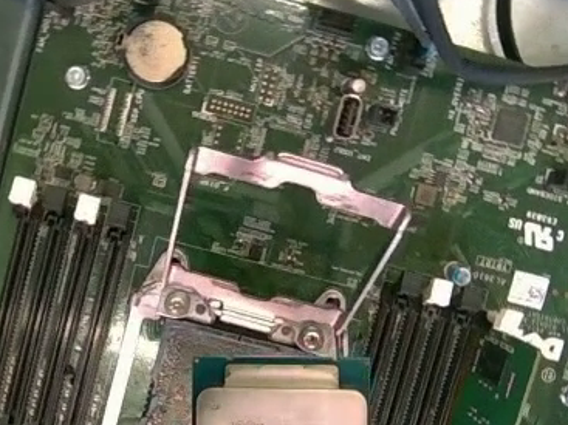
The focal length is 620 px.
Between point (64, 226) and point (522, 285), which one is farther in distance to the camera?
point (522, 285)

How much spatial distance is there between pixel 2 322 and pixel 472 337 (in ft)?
0.52

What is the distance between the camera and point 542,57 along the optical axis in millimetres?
228

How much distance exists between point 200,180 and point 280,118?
34mm

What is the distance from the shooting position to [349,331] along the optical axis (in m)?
0.21

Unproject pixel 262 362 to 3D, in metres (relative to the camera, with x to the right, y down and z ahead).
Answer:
(-0.006, 0.039, 0.159)

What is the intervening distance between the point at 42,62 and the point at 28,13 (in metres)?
0.02

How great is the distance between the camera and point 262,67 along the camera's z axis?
0.21 m

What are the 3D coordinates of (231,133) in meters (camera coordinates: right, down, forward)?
(-0.018, -0.026, 0.206)

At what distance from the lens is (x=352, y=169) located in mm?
211

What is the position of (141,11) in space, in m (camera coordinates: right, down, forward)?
(-0.047, -0.067, 0.201)

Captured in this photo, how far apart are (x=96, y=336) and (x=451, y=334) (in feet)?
0.40

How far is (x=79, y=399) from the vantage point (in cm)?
20.6

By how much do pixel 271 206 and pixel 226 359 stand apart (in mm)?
65

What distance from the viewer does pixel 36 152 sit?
0.20 m

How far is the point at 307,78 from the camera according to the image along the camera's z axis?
208 mm

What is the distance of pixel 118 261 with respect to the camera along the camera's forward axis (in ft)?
0.66

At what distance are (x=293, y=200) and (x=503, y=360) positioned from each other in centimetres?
8.4

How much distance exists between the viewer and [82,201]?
18.5 centimetres
